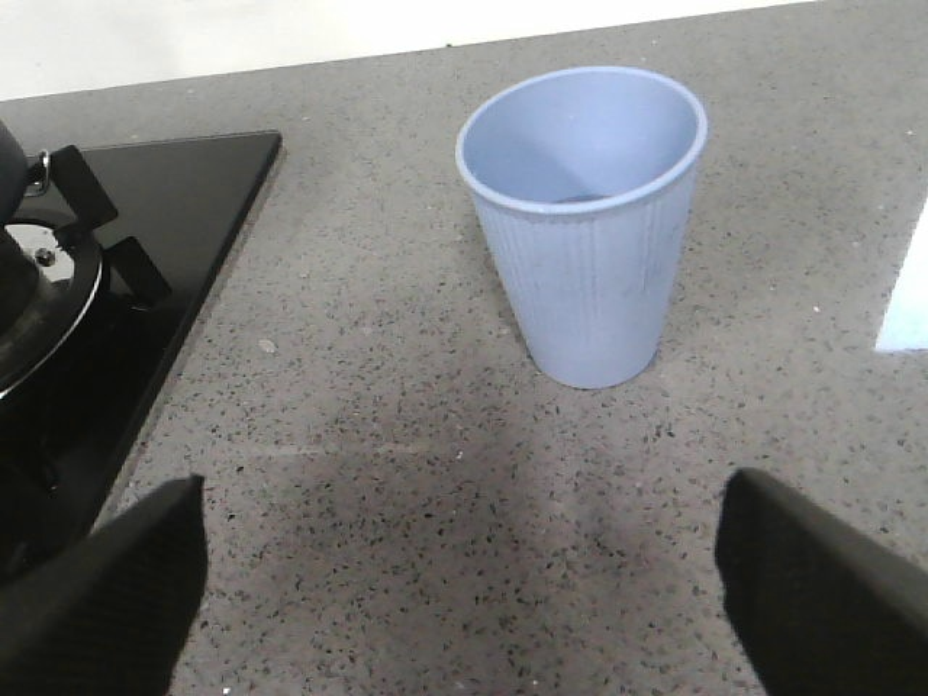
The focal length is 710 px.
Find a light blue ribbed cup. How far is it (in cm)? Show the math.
Position in the image: (577, 158)
Opposite edges: (532, 355), (598, 67)
Span in pixels = √((598 − 532)² + (355 − 67)²) = 295 px
True span ≈ 11.3 cm
Distance = focal length × true span ÷ span in pixels = 710 × 11.3 ÷ 295 = 27.2 cm
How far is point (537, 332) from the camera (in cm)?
27.5
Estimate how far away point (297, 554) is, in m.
0.27
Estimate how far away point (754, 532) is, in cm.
10.6
